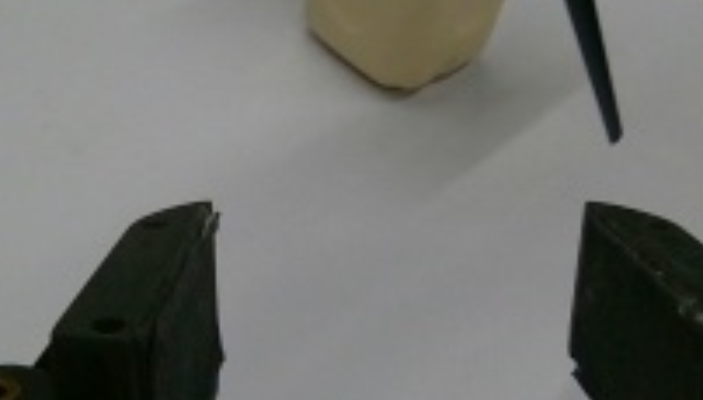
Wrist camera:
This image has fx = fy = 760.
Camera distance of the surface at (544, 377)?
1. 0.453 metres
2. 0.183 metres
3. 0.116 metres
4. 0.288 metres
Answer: 4
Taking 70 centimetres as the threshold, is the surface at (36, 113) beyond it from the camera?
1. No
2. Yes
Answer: 1
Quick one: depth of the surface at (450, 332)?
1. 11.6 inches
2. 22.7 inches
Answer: 1
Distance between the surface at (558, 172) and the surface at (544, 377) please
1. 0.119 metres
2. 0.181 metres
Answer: 1
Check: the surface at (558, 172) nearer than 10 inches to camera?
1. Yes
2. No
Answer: 2
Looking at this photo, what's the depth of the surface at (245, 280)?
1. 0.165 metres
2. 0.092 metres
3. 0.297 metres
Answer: 3
